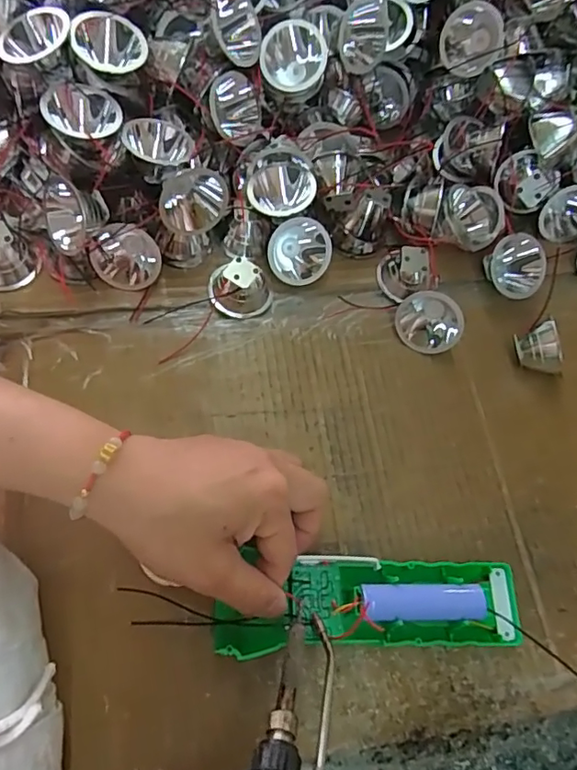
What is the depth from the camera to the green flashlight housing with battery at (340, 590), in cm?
28.0
